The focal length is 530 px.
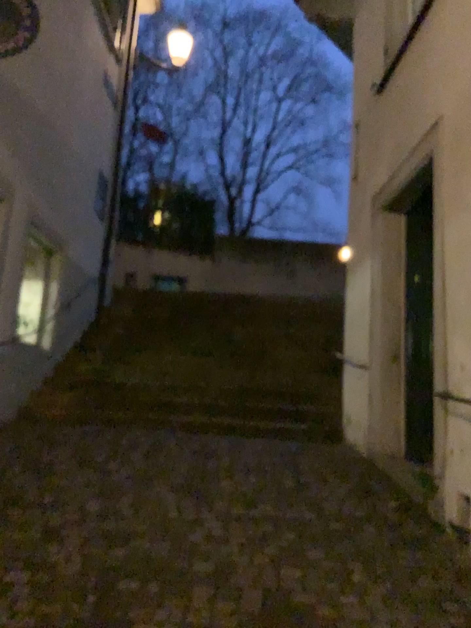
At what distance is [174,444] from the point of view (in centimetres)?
460

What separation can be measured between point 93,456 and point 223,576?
2088 millimetres

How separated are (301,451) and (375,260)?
1790 millimetres

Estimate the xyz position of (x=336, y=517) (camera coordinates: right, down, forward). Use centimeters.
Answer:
(59, 123, 310)

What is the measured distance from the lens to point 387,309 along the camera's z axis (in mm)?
4520

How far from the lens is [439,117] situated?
343 cm

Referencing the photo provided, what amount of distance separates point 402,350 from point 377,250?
929 millimetres

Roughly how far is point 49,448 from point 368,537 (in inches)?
102

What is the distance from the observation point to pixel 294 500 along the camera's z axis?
132 inches

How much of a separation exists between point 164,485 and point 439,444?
5.74 ft

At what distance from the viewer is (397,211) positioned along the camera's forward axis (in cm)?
445

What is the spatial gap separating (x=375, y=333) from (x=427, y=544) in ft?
6.91

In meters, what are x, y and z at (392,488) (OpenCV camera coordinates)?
(1.09, 1.25, 3.66)

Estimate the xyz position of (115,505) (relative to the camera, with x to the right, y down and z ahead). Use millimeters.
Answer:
(-697, 1158, 3102)

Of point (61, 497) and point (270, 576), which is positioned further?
point (61, 497)

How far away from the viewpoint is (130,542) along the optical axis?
261 centimetres

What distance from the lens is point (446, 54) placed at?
11.1 ft

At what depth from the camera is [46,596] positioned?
2064mm

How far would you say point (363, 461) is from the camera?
4383 millimetres
